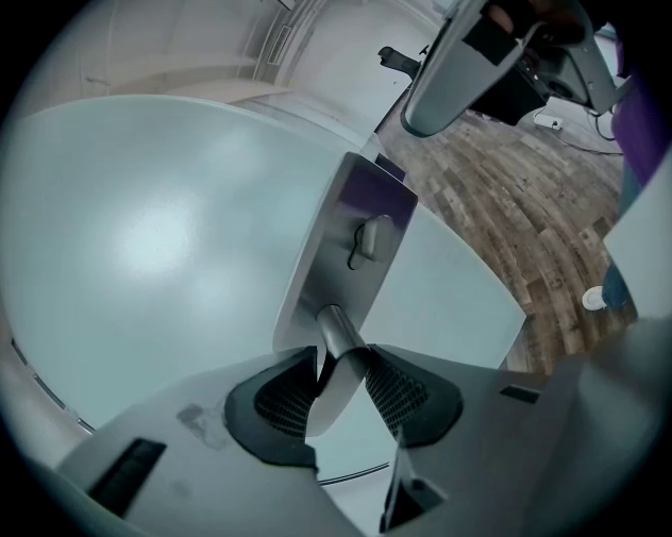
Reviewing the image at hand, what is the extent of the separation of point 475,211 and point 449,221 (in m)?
0.222

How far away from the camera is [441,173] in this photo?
125.3cm

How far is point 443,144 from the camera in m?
1.281

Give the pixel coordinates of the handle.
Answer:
[332, 325]

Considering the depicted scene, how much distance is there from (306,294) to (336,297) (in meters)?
0.023

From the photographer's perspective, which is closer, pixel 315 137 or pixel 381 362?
pixel 381 362

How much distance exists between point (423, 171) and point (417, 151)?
19.19 inches

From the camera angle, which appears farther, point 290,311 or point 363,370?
point 290,311

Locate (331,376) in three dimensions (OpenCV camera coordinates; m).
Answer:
(-0.003, 0.066, 0.087)

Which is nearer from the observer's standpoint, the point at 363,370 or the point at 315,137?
the point at 363,370

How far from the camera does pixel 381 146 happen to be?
2760 mm

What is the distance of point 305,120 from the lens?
1637mm

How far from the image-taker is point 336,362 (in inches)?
3.39

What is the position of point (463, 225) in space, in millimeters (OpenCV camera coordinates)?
(926, -309, 971)

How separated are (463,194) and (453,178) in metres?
0.235

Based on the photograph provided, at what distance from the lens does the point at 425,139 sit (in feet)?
5.120

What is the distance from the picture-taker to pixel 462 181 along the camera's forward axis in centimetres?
104.0

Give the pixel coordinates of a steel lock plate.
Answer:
(350, 252)

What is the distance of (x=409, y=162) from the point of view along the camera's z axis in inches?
69.50
